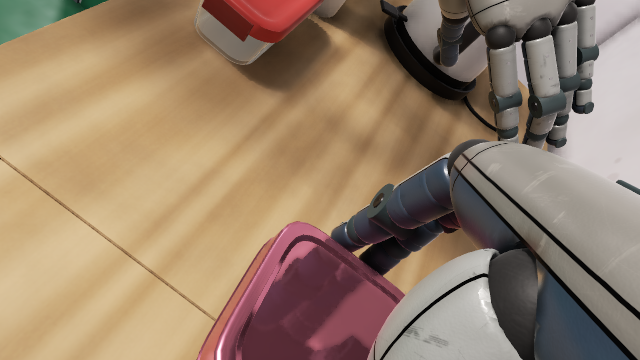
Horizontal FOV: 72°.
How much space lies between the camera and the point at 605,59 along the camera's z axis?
3.013 ft

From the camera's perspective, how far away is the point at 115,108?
354mm

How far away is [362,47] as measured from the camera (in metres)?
0.625

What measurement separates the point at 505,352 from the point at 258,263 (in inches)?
4.33

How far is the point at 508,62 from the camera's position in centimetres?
27.1

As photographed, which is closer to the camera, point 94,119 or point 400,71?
point 94,119

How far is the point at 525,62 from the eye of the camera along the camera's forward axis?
27.4cm

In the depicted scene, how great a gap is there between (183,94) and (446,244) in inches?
12.71

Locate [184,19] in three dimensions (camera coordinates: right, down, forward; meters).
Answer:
(-0.139, -0.164, 0.451)

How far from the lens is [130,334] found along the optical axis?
0.908 feet

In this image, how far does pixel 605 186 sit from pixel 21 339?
28.7cm

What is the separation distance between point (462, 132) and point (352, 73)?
203mm

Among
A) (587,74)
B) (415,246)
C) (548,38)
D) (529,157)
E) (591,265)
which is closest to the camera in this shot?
(591,265)

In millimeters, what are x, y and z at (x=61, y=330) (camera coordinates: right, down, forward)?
(-151, 88, 258)

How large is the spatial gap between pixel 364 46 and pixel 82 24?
1.219ft

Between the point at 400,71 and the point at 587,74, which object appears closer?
the point at 587,74

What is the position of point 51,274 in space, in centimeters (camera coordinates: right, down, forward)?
(-16.4, 5.8, 27.0)

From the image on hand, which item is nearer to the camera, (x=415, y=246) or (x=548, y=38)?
(x=415, y=246)

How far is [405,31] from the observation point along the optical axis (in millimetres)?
659

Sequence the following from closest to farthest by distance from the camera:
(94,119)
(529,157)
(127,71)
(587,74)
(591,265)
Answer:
(591,265) < (529,157) < (587,74) < (94,119) < (127,71)

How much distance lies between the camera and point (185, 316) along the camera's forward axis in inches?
11.84

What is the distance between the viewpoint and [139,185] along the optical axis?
33.1cm

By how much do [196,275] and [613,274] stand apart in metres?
0.295
